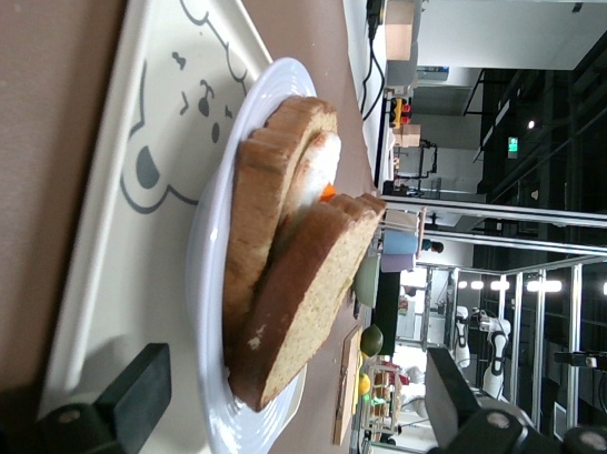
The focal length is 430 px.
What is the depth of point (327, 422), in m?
0.817
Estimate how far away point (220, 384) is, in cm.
17.3
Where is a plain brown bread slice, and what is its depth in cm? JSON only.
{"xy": [308, 279], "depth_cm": 18.1}
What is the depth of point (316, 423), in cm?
67.6
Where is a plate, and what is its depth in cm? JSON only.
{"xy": [241, 434], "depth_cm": 20.4}
